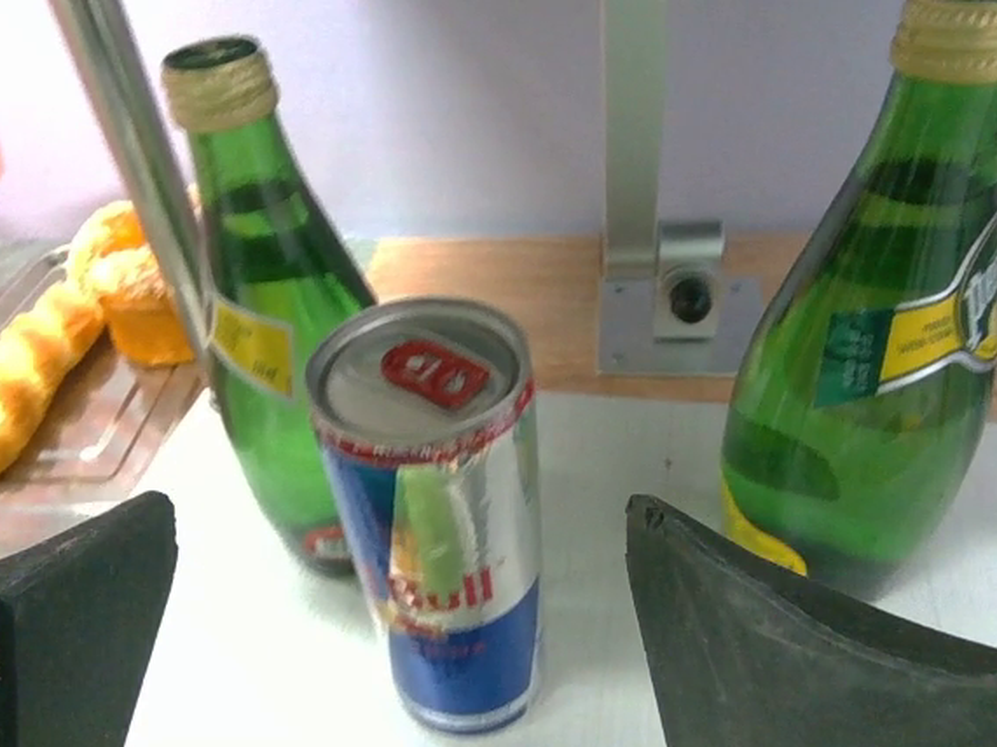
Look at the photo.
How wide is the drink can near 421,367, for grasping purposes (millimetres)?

47 millimetres

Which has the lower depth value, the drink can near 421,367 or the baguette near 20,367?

The drink can

